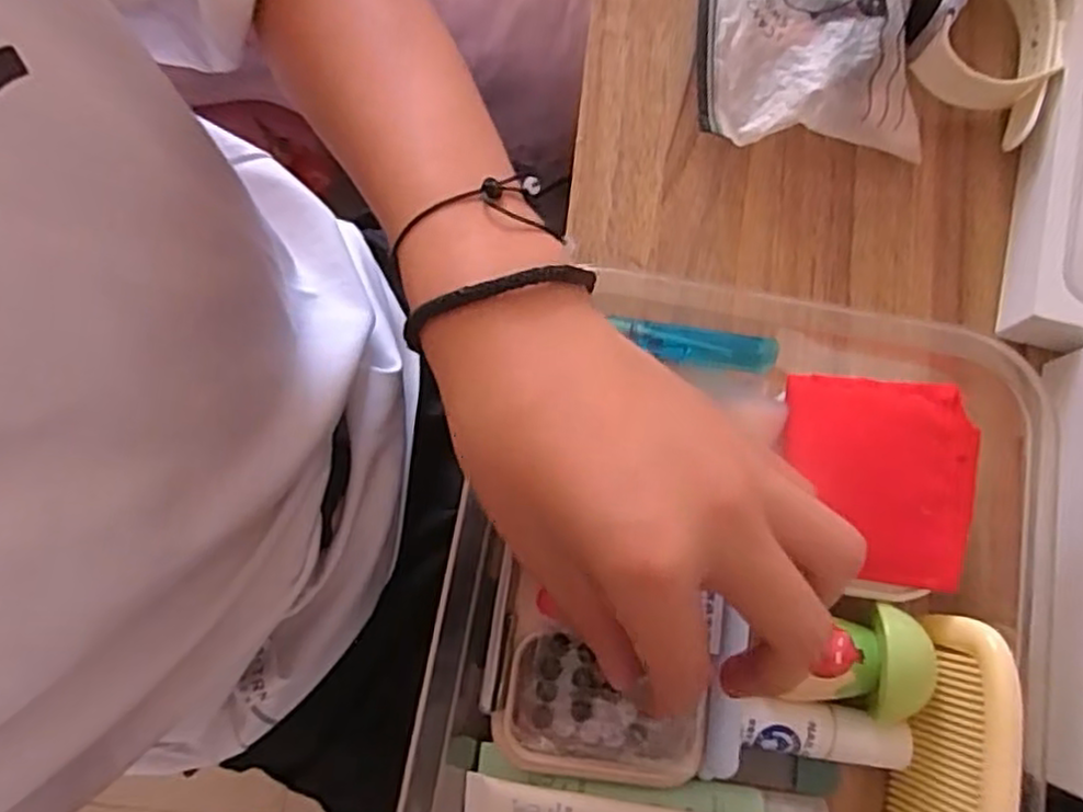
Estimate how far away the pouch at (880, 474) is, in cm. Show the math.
Opposite edges: (888, 380), (888, 599)
Real size ≈ 8.0 cm
Size in pixels = 599 − 380 = 219 px
Focal length ≈ 760 px
Distance from the camera = focal length × real size / size in pixels = 760 × 8.0 / 219 = 27.8 cm
